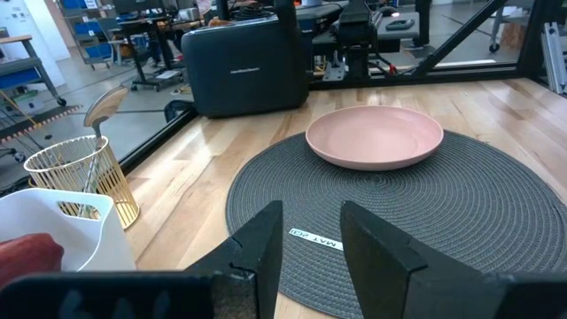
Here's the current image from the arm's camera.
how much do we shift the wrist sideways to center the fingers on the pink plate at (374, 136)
12.8 cm to the right.
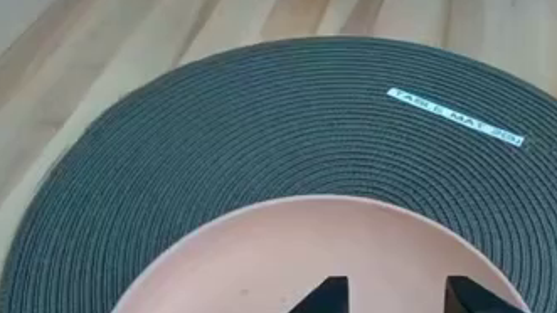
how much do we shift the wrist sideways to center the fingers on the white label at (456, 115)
5.4 cm to the right.
